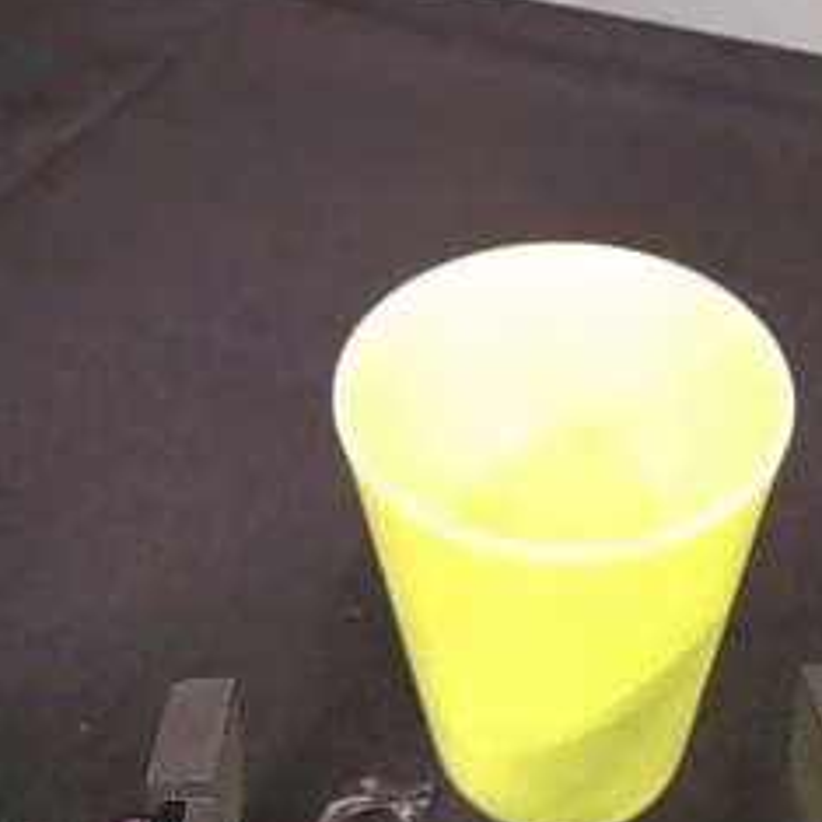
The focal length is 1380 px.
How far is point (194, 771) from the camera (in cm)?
16.0
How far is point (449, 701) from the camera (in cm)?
21.1
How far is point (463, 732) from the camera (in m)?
0.213
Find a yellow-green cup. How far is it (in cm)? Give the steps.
Position in the image: (568, 414)
Opposite edges: (441, 761), (615, 251)
Apparent size = sqrt((615 - 441)**2 + (761 - 251)**2) = 539 px
Actual size ~ 8.8 cm
Depth = focal length * actual size / apparent size = 1380 * 8.8 / 539 = 22.5 cm
